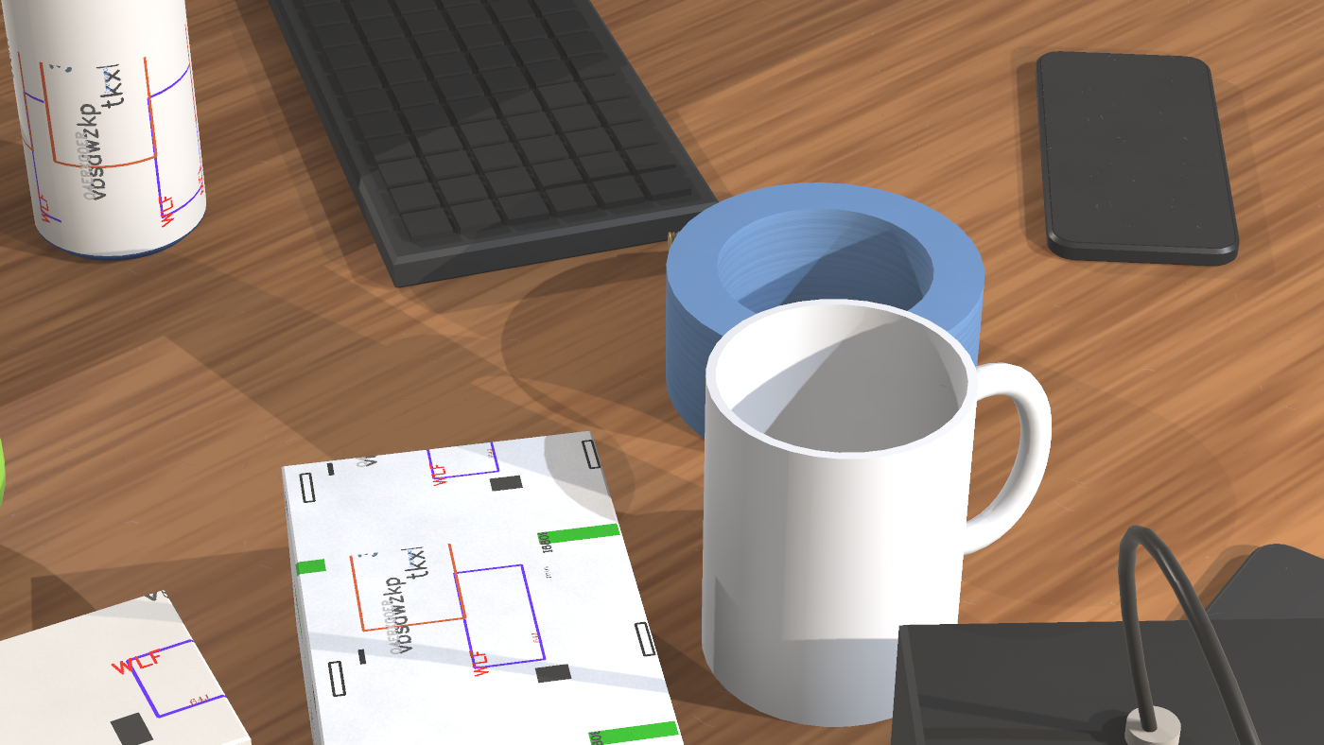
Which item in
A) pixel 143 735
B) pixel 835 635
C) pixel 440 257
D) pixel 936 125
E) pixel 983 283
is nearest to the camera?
pixel 143 735

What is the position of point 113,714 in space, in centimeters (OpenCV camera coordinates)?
(-14.8, 9.2, 75.8)

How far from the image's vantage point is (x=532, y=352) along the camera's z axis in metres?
1.024

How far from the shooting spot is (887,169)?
3.698 feet

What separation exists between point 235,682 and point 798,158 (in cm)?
36.6

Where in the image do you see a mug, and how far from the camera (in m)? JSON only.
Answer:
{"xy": [844, 520], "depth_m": 0.816}

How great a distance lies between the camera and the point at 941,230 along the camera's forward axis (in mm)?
1003

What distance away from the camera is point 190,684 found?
2.521 feet

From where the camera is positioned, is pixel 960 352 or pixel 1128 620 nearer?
pixel 1128 620

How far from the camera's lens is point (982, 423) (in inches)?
39.00

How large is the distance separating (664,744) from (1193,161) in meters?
0.453

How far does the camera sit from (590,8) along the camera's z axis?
3.955 ft

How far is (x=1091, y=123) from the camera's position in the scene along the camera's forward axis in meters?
1.141

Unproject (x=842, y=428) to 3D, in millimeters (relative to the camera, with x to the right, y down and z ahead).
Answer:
(57, 18, 894)

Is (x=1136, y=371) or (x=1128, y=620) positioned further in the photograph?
(x=1136, y=371)

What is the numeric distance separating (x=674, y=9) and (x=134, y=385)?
34.1cm

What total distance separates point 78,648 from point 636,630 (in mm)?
156

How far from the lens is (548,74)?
3.786 feet
